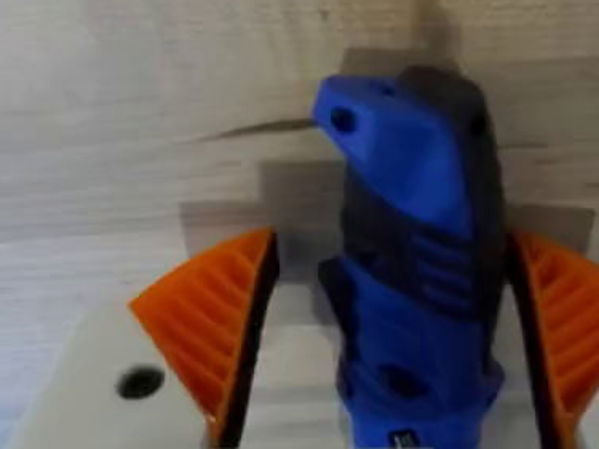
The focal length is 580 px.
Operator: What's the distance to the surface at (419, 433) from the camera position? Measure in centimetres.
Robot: about 18.4 centimetres
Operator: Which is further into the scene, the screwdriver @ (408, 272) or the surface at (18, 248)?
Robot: the surface at (18, 248)
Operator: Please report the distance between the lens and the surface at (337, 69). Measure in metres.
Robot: about 0.148 metres
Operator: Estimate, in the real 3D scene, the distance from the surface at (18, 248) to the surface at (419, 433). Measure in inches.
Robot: about 5.5 inches
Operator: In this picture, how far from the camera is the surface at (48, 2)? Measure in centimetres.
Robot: about 14.9 centimetres
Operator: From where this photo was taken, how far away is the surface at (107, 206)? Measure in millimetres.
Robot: about 183 millimetres
